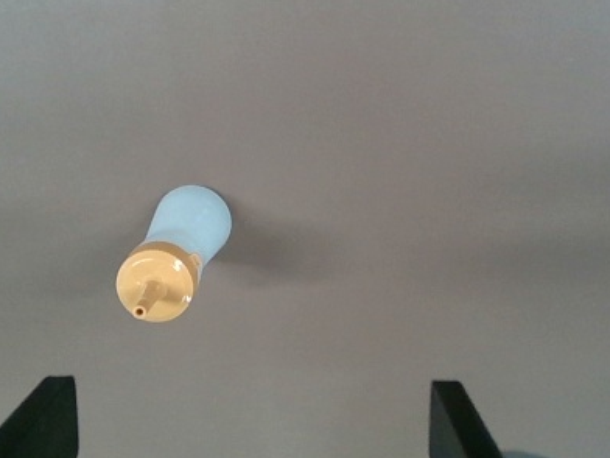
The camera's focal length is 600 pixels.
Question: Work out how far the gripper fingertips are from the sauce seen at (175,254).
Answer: Estimated at 25.4 centimetres.

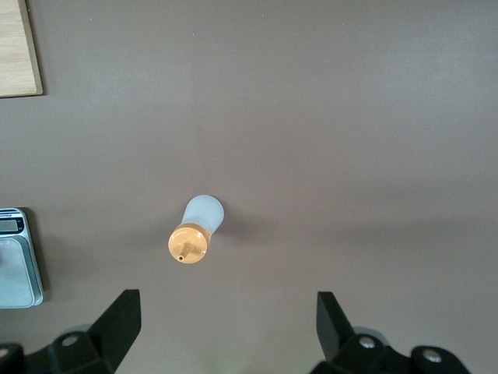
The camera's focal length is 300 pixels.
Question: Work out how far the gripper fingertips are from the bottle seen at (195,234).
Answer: Estimated at 24.7 centimetres.

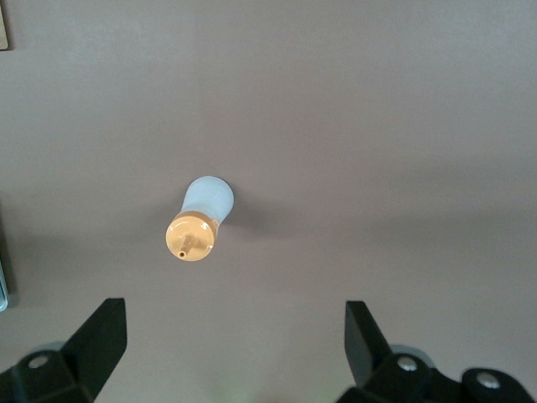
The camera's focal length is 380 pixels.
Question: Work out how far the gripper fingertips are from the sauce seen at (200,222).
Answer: Estimated at 24.4 centimetres.

